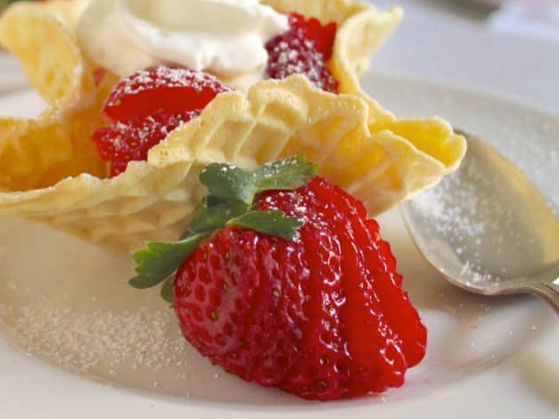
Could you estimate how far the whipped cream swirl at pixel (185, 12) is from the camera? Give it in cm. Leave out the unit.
41.1
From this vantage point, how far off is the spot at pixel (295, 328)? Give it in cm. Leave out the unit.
34.9
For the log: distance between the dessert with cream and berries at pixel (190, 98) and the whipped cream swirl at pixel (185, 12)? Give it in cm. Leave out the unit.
3.0
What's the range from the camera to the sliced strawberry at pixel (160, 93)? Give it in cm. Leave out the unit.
38.8
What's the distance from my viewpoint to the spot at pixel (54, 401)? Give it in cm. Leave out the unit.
34.1
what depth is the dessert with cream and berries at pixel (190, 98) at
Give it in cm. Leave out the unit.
38.7
